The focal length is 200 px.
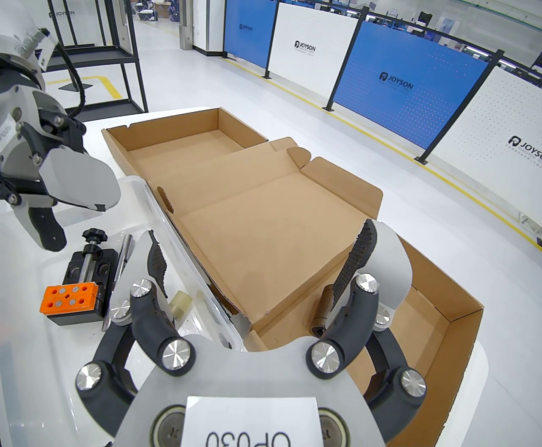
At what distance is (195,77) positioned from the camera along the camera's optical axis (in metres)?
3.099

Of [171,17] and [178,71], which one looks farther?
[171,17]

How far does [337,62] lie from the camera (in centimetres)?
260.8

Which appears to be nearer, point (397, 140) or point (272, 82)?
point (397, 140)

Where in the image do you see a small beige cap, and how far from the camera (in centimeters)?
(182, 304), 28.0 centimeters

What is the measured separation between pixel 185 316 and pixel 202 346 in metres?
0.253

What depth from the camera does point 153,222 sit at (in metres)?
0.347

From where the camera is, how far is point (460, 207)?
5.977ft

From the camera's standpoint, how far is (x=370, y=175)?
1.955 metres

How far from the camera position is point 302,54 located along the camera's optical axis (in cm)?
292.4

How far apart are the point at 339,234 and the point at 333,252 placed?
0.140 feet

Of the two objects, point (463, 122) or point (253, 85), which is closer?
point (463, 122)

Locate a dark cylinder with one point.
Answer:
[324,309]

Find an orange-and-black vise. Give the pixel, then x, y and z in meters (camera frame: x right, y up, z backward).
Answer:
(78, 292), at (-0.211, -0.084, -0.247)

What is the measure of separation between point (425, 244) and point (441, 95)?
5.717ft

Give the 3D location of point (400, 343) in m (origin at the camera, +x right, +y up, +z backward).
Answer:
(0.229, -0.191, -0.307)

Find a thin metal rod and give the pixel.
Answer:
(120, 271)

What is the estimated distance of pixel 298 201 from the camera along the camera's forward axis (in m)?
0.404

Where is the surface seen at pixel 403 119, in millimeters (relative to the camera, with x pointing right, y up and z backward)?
(1804, 1245, -2331)

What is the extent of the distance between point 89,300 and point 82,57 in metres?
1.513

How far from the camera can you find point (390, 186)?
6.151ft
